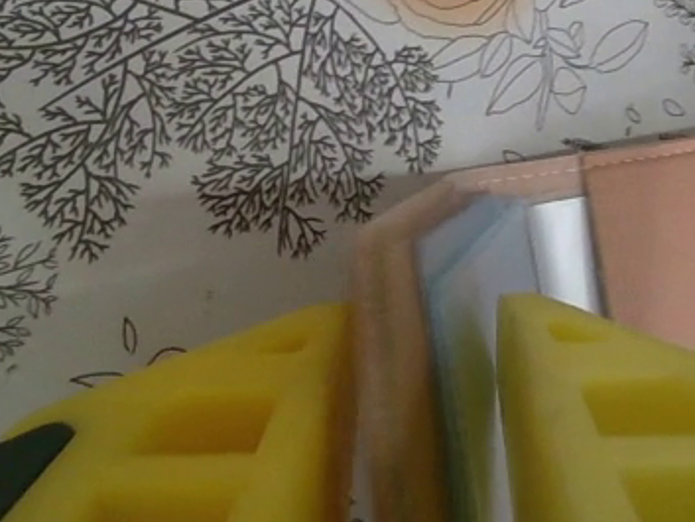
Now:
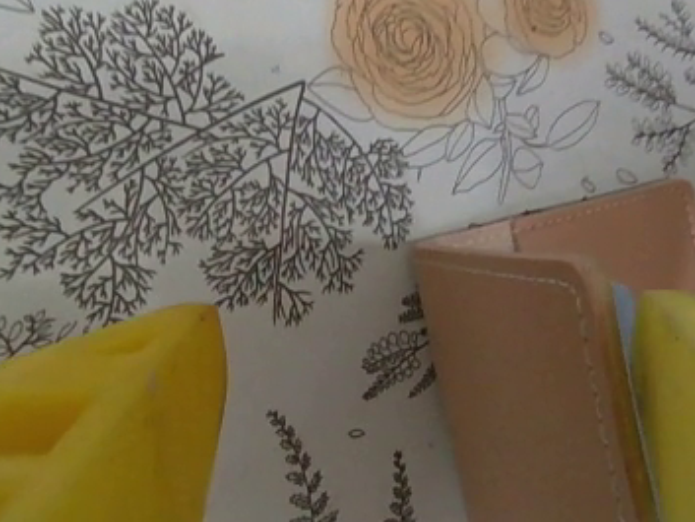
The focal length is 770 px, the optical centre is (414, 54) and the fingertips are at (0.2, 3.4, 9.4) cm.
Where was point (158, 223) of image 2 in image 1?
[143, 129]
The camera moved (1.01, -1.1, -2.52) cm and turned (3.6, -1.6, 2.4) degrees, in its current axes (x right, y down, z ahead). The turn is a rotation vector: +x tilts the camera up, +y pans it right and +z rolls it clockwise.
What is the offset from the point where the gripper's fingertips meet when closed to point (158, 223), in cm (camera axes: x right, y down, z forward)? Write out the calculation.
In image 1: (143, 129)
Lens distortion: small
Corrected for the turn = (143, 129) rotated by (-3.6, 1.6, -2.4) degrees = (169, 188)
Shift in y = 188 − 223 = -35 px
Pixels from centre = 188 − 54 = 134 px
Depth = (focal length × move down − pixels from centre × move ahead) / shift = (770 × (-1.1) − 134 × (-2.52)) / (-35) = (-847 − (-337.68)) / (-35) = -509.32 / (-35) = 14.6 cm
Right of the camera = (x − centre x) × depth / focal length = (158 − 414) × 14.6 / 770 = -4.9 cm
Down from the camera = (y − centre y) × depth / focal length = (223 − 54) × 14.6 / 770 = 3.2 cm
From the fingertips = (right, down, depth) − fingertips = (-4.9, 3.2, 14.6) − (0.2, 3.4, 9.4) = (-5.1, -0.2, 5.2) cm
Is that point where the fingertips would close? no
